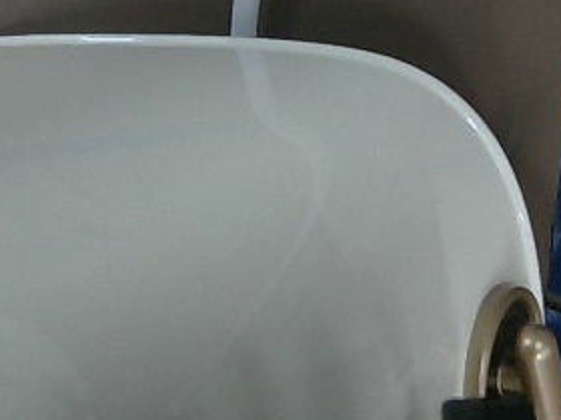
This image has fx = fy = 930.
Comparing point [25, 383] with the small brass-coloured knob located at [519, 365], the object at greater depth is the small brass-coloured knob located at [519, 365].
From where the picture was taken, point [261, 249] is about 16.4 centimetres away.
Point [219, 345] lies at roughly 15.2 centimetres from the camera.
Point [403, 393] lies at roughly 17.6 centimetres from the camera.
In this image, the depth of point [163, 17] is roughly 28.1 centimetres.
As for point [543, 249] and point [83, 173], the farther away is point [543, 249].
The 3D distance between the small brass-coloured knob located at [519, 365] and point [163, 17] comes to 15.0 centimetres.
